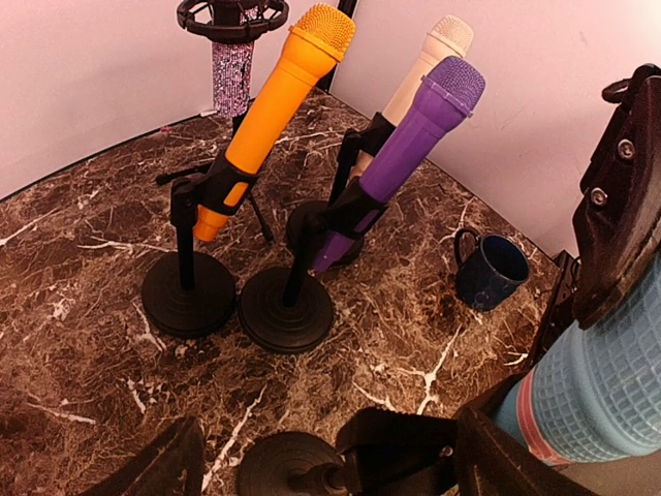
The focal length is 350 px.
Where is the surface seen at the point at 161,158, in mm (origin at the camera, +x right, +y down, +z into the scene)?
(-262, -148, 527)

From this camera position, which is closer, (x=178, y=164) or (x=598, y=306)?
(x=598, y=306)

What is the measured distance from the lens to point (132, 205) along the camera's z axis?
0.453 meters

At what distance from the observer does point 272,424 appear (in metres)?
0.326

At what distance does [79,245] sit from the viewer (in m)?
0.390

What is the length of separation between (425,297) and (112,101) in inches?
22.90

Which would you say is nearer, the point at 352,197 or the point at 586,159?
the point at 352,197

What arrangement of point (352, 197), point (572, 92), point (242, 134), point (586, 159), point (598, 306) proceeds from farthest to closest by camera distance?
point (586, 159) → point (572, 92) → point (352, 197) → point (242, 134) → point (598, 306)

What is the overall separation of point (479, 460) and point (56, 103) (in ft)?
2.018

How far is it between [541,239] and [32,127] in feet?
3.240

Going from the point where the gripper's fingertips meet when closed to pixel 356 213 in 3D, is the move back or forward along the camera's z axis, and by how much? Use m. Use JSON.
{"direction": "forward", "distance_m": 0.206}

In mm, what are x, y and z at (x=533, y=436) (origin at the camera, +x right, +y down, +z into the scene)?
(57, 51, 75)

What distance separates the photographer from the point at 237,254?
0.447m

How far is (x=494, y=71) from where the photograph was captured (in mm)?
592

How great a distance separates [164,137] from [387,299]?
45.8 cm

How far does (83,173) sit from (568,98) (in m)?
0.860

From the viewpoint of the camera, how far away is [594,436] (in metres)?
0.056

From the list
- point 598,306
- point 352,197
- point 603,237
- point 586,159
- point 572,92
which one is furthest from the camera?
point 586,159

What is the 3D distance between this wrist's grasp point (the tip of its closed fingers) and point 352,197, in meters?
0.226

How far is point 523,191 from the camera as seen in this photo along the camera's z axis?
2.199 ft

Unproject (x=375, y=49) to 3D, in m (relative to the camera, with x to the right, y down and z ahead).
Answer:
(0.127, -0.475, 0.745)

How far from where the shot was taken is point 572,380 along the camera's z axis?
6.5cm

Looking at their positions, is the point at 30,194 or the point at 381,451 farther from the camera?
the point at 30,194

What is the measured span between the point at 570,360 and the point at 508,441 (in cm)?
2.5

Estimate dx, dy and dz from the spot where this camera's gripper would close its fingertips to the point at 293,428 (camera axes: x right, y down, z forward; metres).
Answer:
(-0.031, 0.127, 0.236)

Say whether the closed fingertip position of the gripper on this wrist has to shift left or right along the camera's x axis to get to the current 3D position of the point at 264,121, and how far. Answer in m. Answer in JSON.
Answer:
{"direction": "left", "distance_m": 0.048}

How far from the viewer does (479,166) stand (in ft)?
2.354
